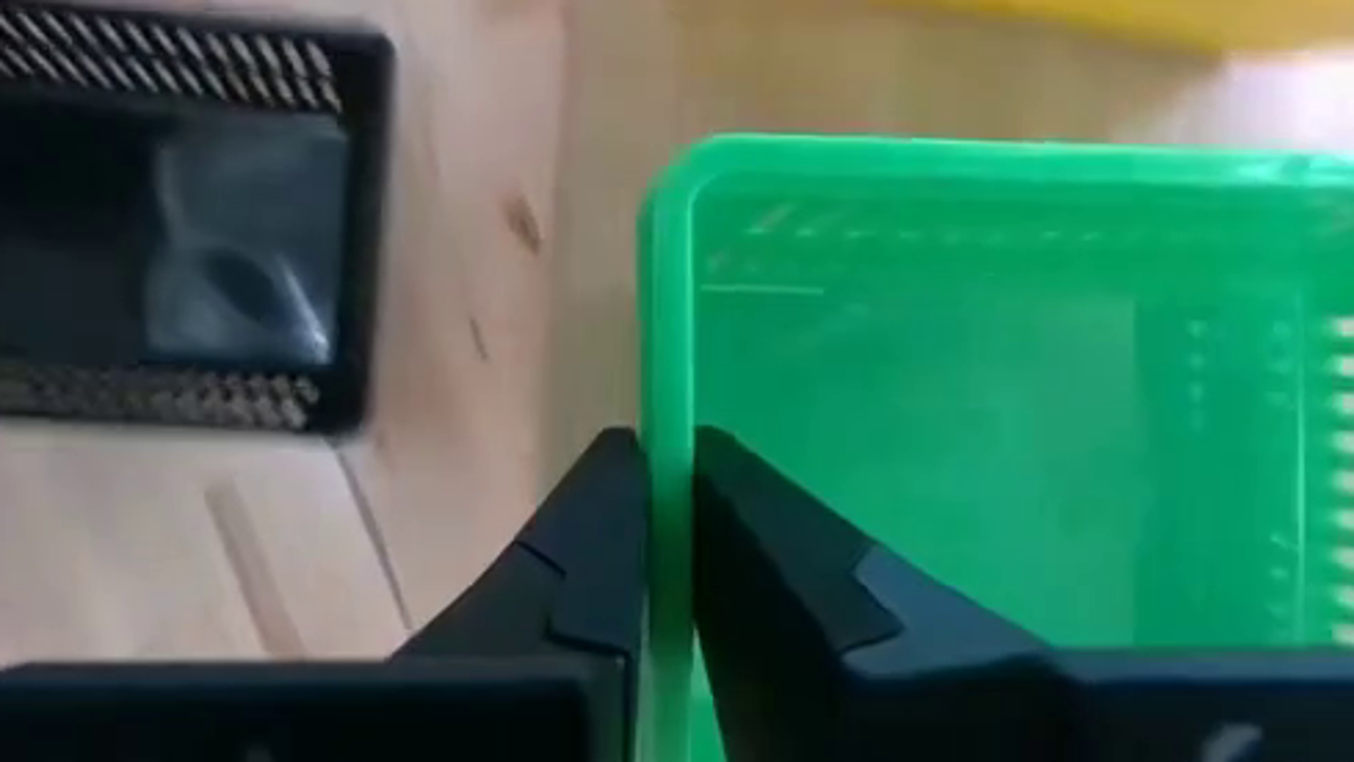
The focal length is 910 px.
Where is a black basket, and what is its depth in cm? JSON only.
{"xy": [64, 238], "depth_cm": 28.3}
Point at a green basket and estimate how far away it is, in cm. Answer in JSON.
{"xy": [1103, 360], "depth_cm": 19.8}
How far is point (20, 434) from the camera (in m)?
0.282
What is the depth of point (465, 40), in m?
0.303
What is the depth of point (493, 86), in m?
0.304
